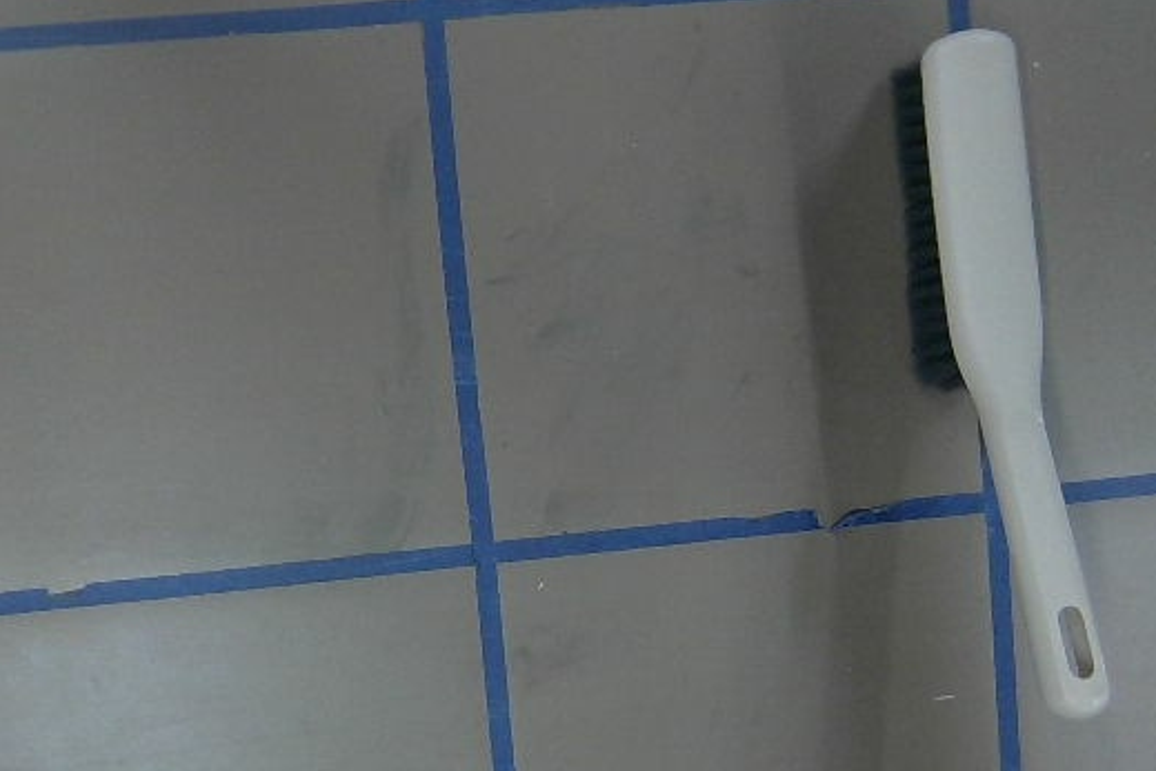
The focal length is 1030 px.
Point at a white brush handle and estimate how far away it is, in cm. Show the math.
Pixel: (968, 69)
Edge pixels: (959, 35), (1059, 712)
Size in the image = sqrt((1059 - 959)**2 + (712 - 35)**2) = 684 px
Real size ~ 27.5 cm
Distance = focal length * real size / size in the image = 1030 * 27.5 / 684 = 41.4 cm
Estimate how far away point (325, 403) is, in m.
0.456
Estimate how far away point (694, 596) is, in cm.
47.3
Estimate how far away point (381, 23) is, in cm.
44.8
